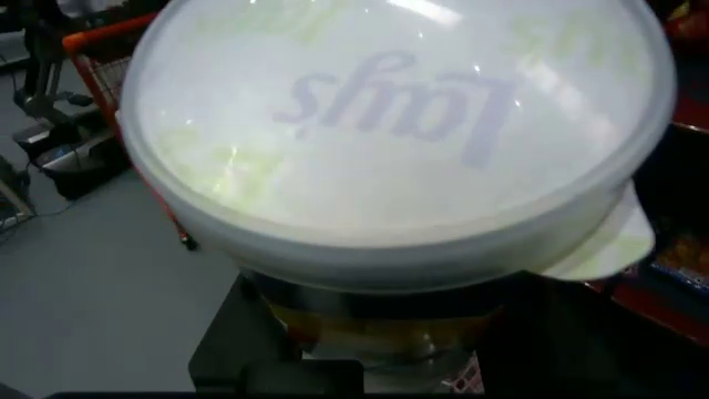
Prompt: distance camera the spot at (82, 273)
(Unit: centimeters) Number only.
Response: 165.3

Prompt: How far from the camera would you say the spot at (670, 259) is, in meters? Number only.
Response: 0.773

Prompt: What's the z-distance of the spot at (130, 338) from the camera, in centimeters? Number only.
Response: 140.8

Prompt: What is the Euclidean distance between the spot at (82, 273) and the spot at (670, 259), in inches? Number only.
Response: 84.7

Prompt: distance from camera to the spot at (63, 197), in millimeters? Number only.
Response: 2009

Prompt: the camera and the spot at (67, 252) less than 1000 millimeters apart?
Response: No

